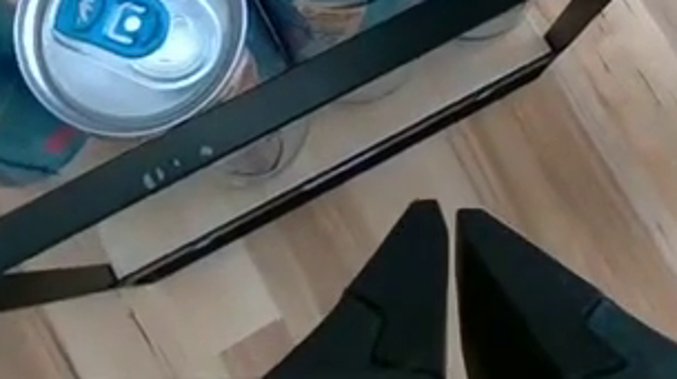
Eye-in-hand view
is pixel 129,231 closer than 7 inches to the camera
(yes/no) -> no
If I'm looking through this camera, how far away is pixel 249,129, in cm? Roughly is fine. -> 16 centimeters
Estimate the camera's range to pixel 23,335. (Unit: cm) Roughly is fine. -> 34 centimeters
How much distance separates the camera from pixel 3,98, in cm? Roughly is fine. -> 18 centimeters
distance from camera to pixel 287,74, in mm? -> 156 millimeters
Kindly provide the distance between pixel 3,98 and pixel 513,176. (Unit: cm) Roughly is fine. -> 22 centimeters
